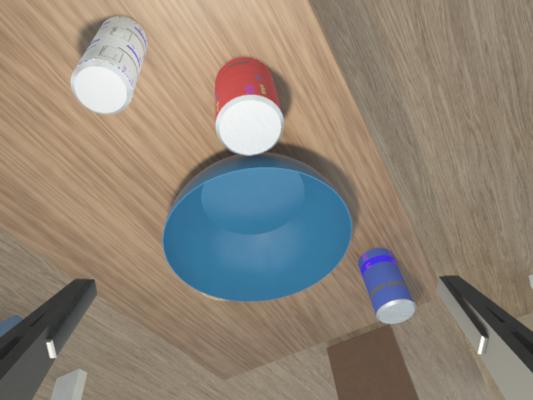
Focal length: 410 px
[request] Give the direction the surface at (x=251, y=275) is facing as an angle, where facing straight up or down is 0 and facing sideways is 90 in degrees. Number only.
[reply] 67
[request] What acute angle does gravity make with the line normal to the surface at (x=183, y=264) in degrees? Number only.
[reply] 76
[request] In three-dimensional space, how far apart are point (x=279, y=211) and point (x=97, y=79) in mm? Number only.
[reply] 364
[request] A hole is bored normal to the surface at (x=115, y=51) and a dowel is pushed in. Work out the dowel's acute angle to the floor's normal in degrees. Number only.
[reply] 90
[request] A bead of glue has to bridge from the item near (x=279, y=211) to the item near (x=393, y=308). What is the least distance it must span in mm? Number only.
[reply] 120
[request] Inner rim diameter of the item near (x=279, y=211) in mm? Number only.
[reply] 255
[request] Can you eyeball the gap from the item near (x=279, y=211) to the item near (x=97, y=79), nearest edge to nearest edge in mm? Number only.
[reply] 129
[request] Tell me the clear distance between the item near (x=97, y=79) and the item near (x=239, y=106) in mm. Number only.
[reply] 86
